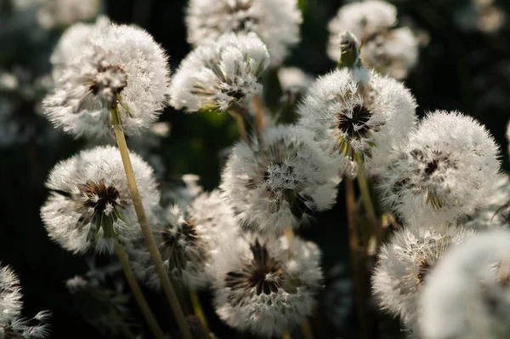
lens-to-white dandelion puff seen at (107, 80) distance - 28.7 centimeters.
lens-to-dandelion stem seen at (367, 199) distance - 32.4 centimeters.
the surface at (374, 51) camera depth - 40.8 centimeters.
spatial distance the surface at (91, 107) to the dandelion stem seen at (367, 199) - 10.3 centimeters.
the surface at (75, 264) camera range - 43.2 centimeters.
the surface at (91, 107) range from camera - 29.4 centimeters.
